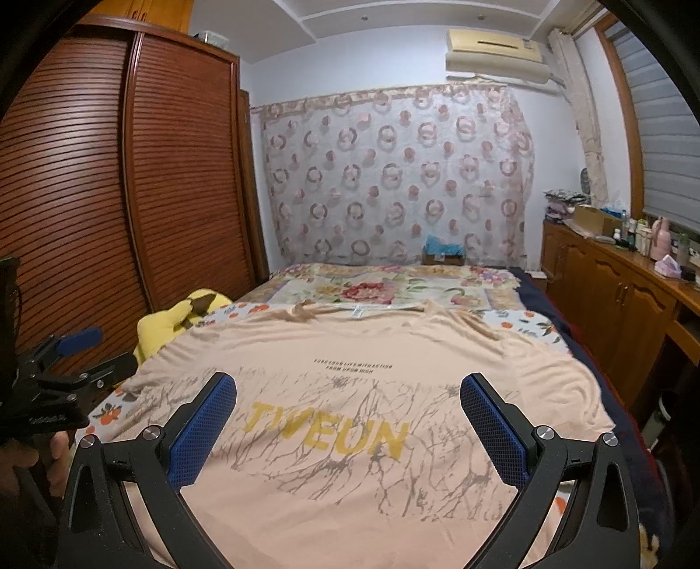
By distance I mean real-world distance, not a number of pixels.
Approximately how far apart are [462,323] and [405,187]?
180.1cm

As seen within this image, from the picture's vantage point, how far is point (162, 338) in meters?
0.576

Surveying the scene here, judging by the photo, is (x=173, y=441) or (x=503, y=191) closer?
(x=173, y=441)

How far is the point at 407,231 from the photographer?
2087mm

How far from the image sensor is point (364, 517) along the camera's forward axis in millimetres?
165

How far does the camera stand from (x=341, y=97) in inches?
68.97

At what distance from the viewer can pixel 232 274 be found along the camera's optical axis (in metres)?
1.305

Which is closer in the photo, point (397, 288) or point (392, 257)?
point (397, 288)

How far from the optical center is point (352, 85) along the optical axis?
5.571ft

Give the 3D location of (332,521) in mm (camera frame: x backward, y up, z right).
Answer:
(-163, -180, -14)

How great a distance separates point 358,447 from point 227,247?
1263 mm

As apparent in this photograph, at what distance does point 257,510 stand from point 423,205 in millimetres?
2122

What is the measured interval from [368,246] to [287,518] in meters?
2.144

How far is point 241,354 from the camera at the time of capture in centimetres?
39.4

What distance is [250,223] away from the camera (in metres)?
1.401

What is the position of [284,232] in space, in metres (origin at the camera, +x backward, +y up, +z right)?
(-2.352, 0.581, -0.593)

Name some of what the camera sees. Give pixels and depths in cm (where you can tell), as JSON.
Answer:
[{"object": "yellow plush toy", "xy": [184, 317], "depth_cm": 66.3}, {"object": "sideboard", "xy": [613, 280]}]

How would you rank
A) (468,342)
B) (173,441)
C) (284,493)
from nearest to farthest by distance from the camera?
(173,441) < (284,493) < (468,342)
